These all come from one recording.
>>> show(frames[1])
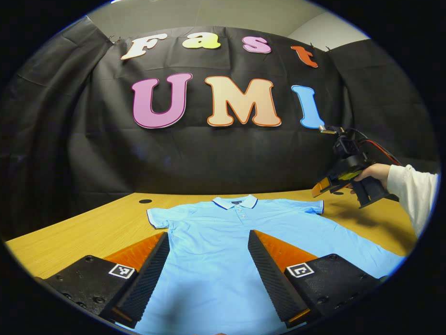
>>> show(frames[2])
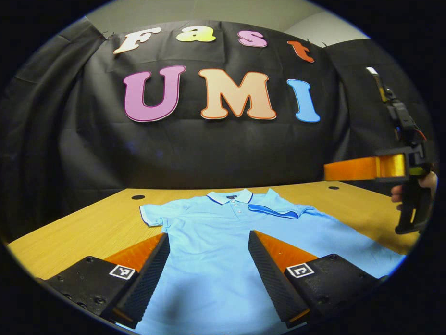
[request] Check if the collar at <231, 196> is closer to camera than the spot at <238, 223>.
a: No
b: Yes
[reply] a
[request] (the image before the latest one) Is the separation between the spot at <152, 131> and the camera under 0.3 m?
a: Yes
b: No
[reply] b
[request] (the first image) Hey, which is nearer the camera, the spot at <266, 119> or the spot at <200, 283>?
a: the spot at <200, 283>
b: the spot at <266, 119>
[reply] a
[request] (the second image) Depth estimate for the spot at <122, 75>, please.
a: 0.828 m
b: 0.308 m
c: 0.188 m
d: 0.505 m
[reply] d
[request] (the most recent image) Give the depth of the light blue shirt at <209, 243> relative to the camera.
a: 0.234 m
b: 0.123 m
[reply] a
